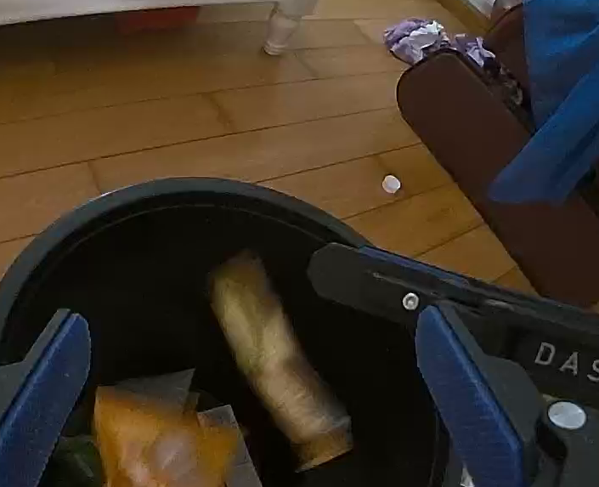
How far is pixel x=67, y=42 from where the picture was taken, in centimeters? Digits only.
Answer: 98.7
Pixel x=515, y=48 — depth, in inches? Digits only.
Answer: 37.5
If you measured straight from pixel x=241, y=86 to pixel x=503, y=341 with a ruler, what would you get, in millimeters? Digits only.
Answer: 1070
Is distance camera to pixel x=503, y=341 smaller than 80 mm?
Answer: Nope
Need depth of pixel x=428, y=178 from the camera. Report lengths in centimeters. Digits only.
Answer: 116.8
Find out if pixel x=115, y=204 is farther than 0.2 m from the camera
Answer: Yep
